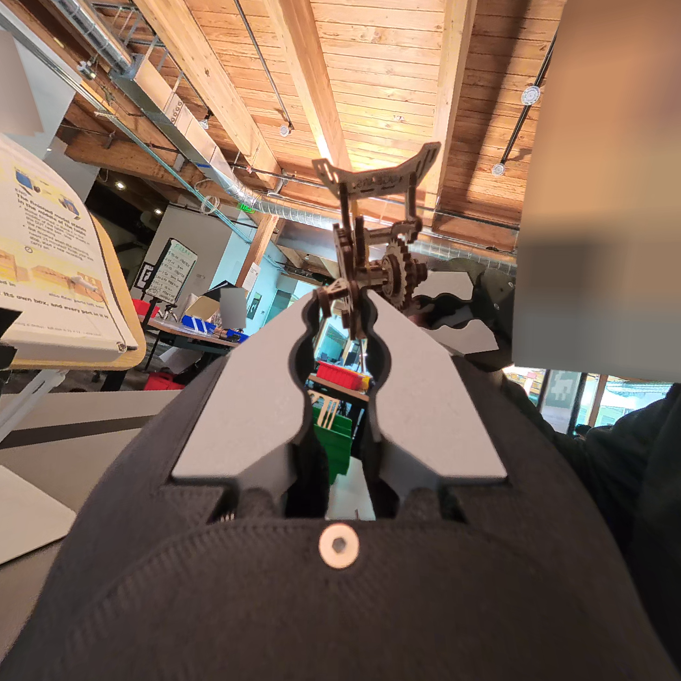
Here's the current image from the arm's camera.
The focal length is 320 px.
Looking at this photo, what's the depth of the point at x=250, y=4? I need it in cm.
251 cm.
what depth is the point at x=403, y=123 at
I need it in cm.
320 cm.
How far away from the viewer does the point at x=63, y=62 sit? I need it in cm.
334 cm.
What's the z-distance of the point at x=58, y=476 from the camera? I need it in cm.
39 cm.
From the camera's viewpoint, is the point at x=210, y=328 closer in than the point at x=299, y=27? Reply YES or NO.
NO.
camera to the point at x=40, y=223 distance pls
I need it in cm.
33 cm.
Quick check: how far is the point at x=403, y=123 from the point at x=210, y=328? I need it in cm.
292 cm.
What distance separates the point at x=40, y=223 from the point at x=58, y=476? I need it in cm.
29 cm.
